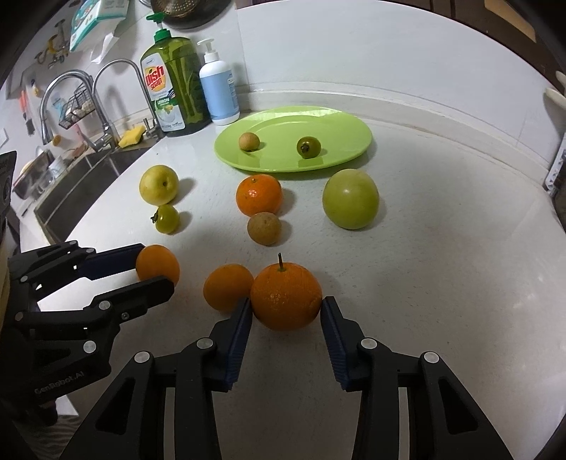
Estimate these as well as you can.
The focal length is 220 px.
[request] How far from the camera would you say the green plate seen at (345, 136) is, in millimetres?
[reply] Somewhere near 271 millimetres.
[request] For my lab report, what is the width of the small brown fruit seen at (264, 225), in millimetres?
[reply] Roughly 27 millimetres.
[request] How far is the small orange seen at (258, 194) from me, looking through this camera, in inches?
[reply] Looks like 7 inches.
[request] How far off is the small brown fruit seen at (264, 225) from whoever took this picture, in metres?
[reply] Looks like 0.17 metres.
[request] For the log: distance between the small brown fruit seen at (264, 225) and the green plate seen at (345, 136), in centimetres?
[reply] About 20 centimetres apart.
